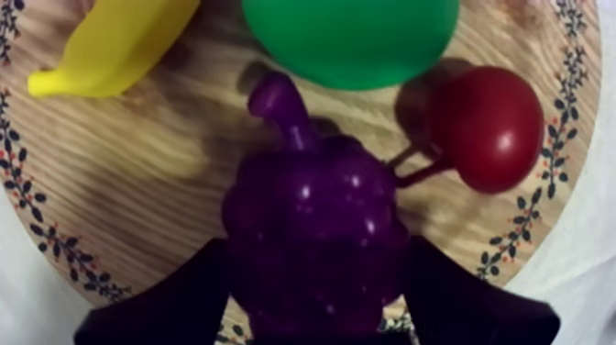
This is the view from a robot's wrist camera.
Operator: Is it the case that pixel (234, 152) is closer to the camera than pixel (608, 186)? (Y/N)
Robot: Y.
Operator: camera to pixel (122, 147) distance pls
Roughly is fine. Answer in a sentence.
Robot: It's about 0.15 metres away.
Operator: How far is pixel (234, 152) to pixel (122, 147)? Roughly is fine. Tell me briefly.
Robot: Around 0.05 metres, point to point.
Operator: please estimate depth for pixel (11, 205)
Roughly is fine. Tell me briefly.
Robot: 0.15 metres, roughly.
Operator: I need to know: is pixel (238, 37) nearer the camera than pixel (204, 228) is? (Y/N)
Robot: Y.
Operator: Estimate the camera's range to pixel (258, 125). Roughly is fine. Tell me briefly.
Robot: Somewhere near 0.15 metres.
